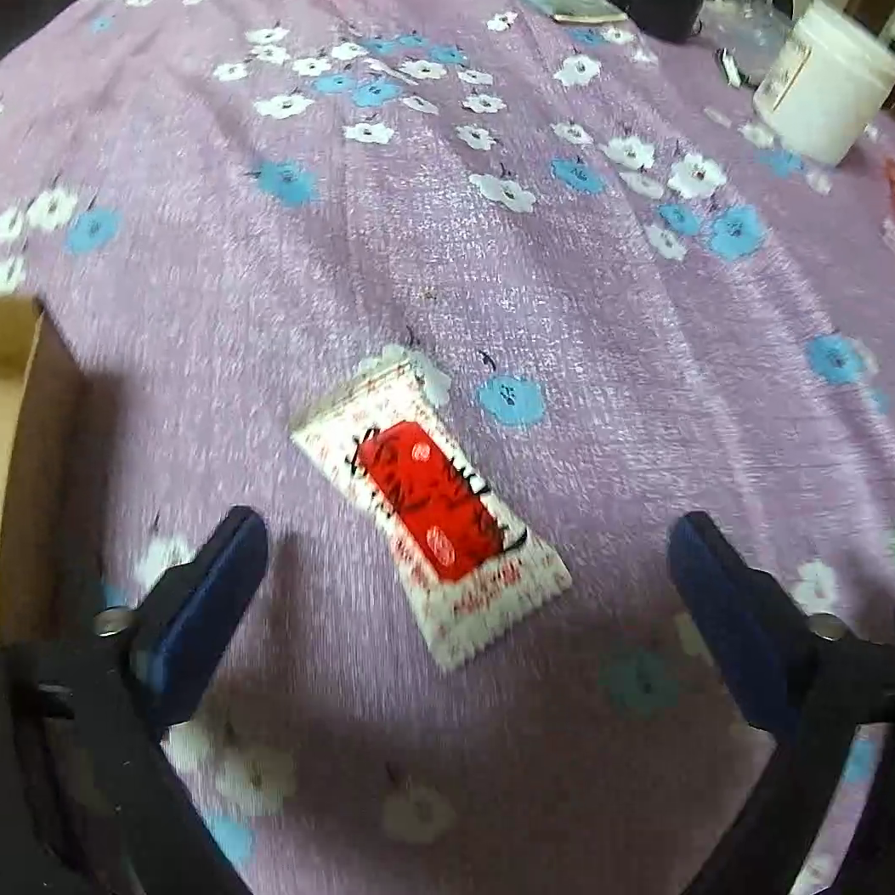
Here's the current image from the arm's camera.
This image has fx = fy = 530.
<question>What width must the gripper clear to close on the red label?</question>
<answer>2.0 cm.</answer>
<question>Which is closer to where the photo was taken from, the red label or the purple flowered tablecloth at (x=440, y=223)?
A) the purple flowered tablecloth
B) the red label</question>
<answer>B</answer>
